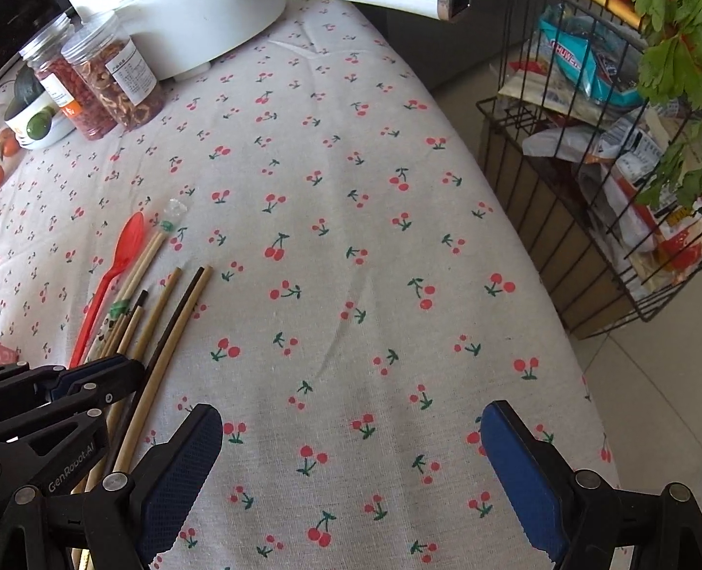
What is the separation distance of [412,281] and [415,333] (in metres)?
0.028

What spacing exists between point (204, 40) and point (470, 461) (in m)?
0.397

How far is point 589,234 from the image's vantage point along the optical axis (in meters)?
0.301

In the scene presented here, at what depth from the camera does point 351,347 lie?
180 millimetres

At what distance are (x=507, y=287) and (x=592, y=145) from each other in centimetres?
18.9

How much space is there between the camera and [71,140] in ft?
1.024

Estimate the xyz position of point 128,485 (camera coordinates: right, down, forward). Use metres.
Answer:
(-0.044, 0.039, 0.053)

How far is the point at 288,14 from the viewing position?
0.339m

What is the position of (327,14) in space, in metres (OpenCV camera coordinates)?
(-0.027, -0.306, 0.326)

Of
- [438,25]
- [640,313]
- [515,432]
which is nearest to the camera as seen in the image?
[515,432]

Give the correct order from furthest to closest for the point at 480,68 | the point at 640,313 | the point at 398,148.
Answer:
the point at 480,68 > the point at 640,313 > the point at 398,148

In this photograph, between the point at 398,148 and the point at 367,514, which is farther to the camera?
the point at 398,148

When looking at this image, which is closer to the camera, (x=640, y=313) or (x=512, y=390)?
(x=512, y=390)

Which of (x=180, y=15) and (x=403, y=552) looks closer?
(x=403, y=552)

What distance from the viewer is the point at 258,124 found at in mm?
261

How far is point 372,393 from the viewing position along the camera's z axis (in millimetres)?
169

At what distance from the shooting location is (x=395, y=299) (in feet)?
0.613

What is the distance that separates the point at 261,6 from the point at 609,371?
2.180 feet

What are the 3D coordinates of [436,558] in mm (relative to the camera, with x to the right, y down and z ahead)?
(39, 123, 126)

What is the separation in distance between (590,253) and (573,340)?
214 millimetres

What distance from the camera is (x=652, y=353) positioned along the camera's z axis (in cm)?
44.1

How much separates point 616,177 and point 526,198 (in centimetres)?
15.2

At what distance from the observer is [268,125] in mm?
258
